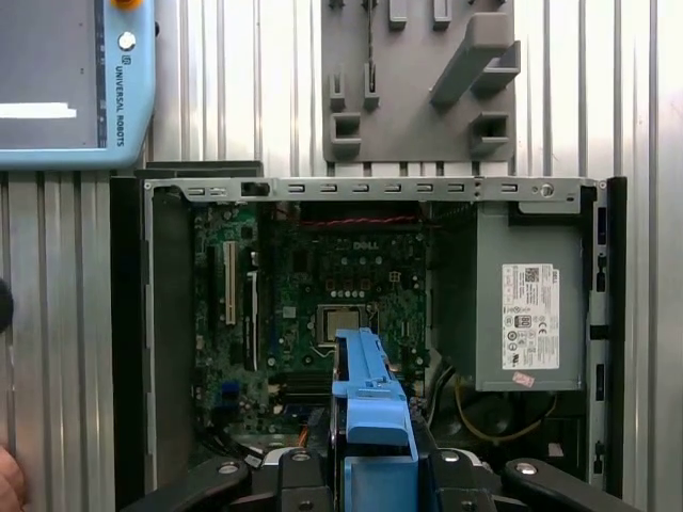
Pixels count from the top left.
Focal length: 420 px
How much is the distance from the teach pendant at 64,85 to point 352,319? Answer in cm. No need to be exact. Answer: 38
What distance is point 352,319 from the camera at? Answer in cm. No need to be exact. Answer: 44
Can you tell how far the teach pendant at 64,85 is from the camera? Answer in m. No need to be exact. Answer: 0.42
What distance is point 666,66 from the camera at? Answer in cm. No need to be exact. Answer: 46
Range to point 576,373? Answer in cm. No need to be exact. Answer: 31
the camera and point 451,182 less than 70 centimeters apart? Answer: Yep.
